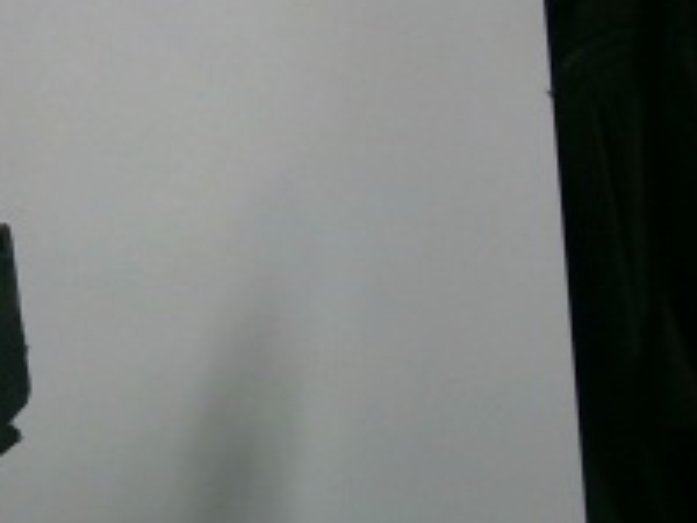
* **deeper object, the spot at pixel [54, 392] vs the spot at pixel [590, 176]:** The spot at pixel [590, 176].
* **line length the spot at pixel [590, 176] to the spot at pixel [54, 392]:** 17.3 cm.
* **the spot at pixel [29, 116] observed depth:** 20.1 cm.
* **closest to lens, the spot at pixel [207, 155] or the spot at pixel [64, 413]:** The spot at pixel [64, 413].
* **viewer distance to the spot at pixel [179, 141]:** 21.2 cm.
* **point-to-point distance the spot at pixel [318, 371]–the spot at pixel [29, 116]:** 10.4 cm.
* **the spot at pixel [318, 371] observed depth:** 19.6 cm.
